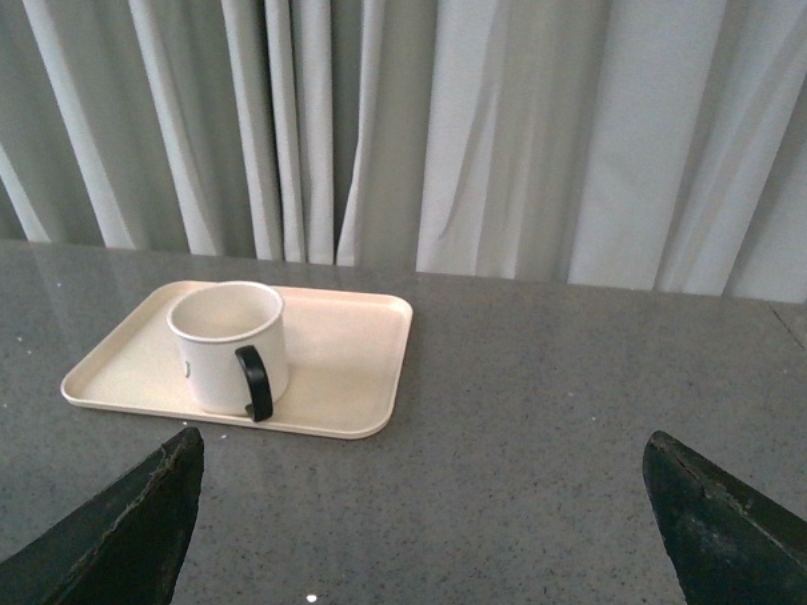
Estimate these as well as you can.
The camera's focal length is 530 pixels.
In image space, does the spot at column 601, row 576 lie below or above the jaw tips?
below
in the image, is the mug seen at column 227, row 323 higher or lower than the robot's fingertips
higher
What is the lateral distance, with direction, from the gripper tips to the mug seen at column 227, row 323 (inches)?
left: 6.0
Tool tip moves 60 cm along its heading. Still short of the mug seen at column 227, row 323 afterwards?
no
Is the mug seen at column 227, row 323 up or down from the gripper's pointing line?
down
